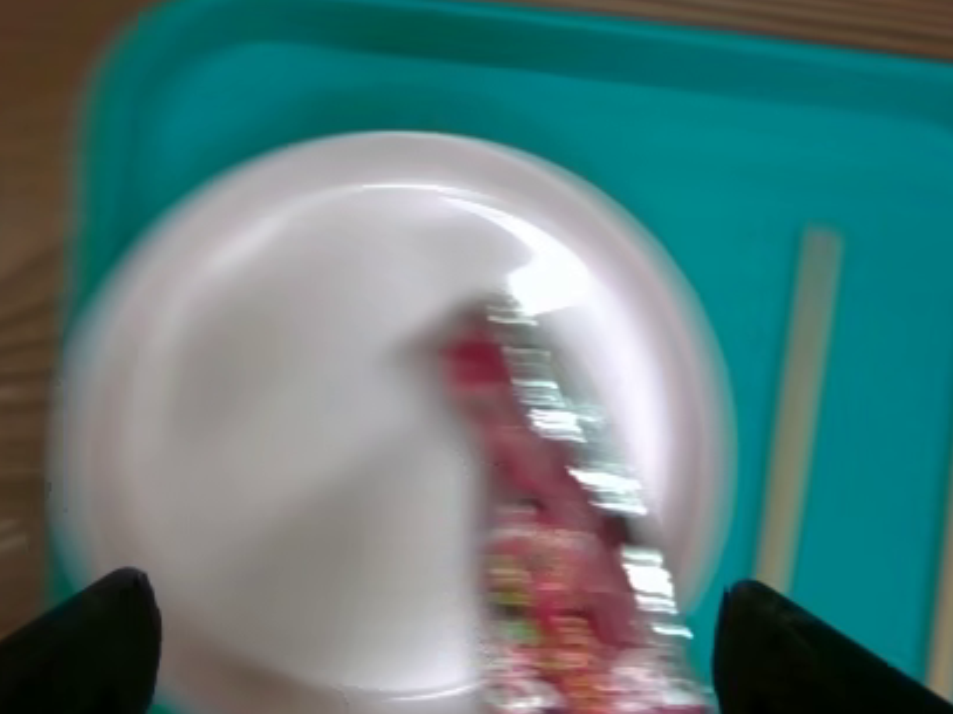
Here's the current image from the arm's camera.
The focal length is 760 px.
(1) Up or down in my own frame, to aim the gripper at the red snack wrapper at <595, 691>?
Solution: Down.
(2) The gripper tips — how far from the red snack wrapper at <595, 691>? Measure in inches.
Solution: 5.9 in.
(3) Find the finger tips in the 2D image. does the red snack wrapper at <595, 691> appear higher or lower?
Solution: Lower.
